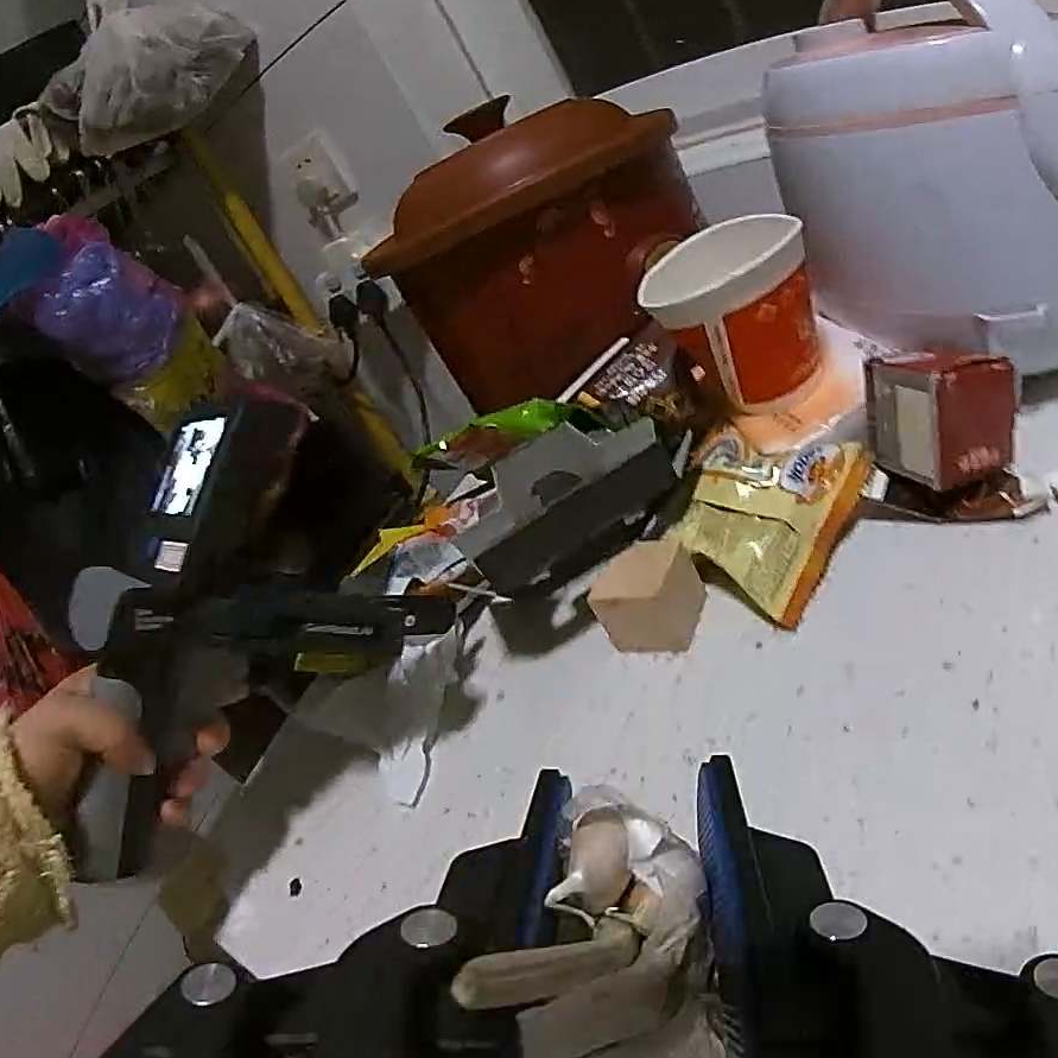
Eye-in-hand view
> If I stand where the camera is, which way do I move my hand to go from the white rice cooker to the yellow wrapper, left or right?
left
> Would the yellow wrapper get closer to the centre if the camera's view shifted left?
no
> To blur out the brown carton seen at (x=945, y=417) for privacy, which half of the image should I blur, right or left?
right
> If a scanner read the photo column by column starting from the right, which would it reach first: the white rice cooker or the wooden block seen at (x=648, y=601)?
the white rice cooker
